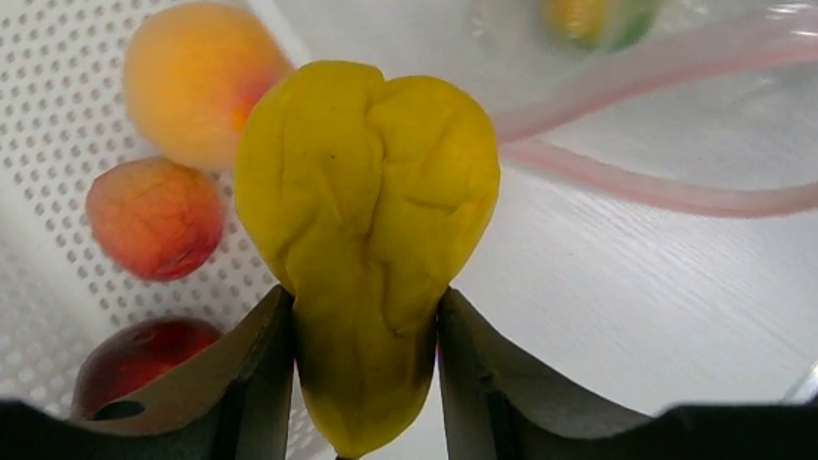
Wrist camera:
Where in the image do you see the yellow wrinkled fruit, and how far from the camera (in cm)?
x=365, y=205, 11.6 cm
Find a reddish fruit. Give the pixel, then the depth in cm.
x=155, y=217, 27.4 cm
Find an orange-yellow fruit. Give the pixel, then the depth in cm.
x=199, y=71, 24.3 cm
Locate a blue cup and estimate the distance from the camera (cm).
I can't answer that: there isn't a blue cup in the photo.
